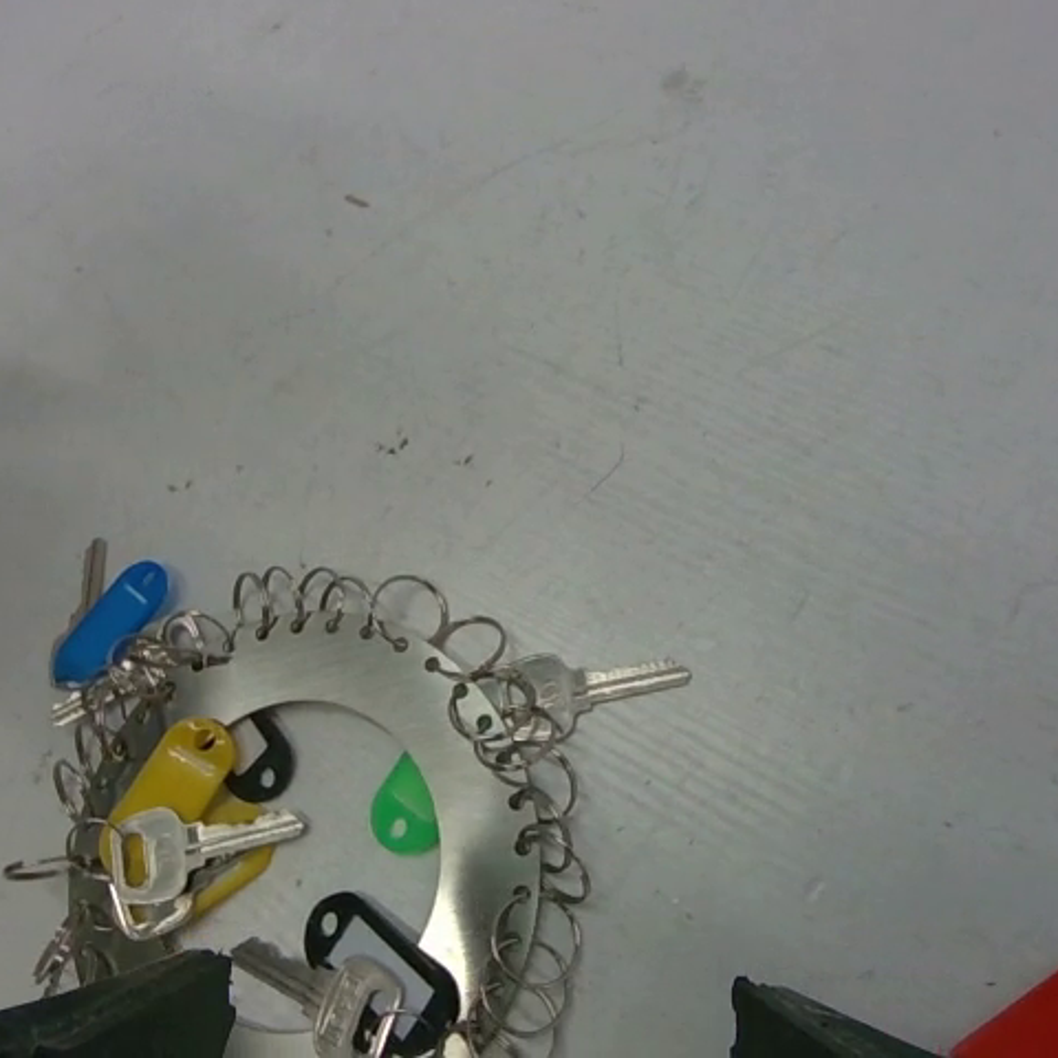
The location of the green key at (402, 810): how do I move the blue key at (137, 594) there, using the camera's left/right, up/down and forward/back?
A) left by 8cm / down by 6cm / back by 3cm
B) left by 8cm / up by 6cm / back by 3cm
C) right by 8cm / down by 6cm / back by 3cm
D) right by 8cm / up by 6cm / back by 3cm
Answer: C
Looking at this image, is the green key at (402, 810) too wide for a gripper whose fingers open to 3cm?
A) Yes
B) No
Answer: B
